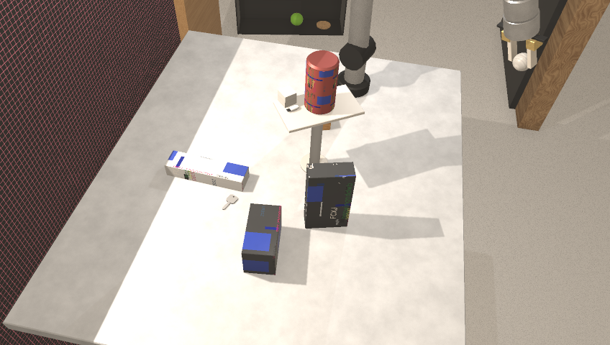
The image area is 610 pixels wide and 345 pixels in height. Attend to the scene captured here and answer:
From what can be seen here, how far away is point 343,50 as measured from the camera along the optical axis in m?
1.28

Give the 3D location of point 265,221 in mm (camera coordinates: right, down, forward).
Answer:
(-80, 100, 996)

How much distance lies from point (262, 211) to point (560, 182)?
5.792 feet

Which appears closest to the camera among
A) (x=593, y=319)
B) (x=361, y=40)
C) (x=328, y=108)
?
(x=328, y=108)

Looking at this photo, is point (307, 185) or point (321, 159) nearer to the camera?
point (307, 185)

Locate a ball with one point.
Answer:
[520, 62]

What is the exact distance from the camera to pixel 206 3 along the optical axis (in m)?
2.27

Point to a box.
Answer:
(262, 239)

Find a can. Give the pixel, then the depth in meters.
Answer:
(321,82), 0.971 meters

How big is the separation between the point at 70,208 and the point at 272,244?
521mm

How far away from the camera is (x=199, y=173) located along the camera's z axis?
3.699 ft

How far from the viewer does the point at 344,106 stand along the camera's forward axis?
1061 mm

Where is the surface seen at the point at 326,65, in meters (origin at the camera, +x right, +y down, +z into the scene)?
(0.043, -0.208, 0.954)

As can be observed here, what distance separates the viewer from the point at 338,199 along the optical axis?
1008 millimetres

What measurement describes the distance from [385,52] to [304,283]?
2136mm

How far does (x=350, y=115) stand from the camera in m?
1.04

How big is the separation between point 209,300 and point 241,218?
205 millimetres

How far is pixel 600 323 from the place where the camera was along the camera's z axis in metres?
1.80

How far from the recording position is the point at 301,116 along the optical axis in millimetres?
1035

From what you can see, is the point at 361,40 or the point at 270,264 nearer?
the point at 270,264
